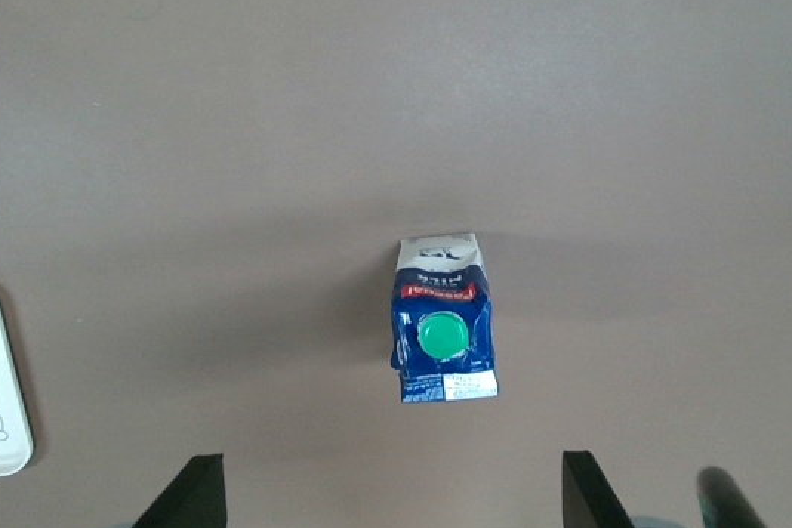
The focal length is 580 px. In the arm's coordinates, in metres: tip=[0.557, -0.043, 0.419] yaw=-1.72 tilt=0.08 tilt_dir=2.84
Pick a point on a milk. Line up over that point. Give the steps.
Milk: at (443, 326)
Going straight down, the gripper lands at: (421, 230)
Offset right in the picture ≈ 0.018 m
Offset up in the picture ≈ -0.034 m
Picture right, in the arm's axes = (cos(yaw), sin(yaw)) = (cos(-1.72), sin(-1.72)) = (-0.149, -0.989)
Picture up, in the arm's axes = (-sin(yaw), cos(yaw)) = (0.989, -0.149)
Move = offset right × picture right + offset up × picture up = 0.018 × (-0.149, -0.989) + (-0.034) × (0.989, -0.149) = (-0.036, -0.013) m
Goal = tip + move = (0.557, -0.043) + (-0.036, -0.013) = (0.521, -0.056) m
Length of the move = √((-0.036)² + (-0.013)²) = 0.038 m
Already lined up (within 0.02 m)? 0.038 ≥ 0.02, so no
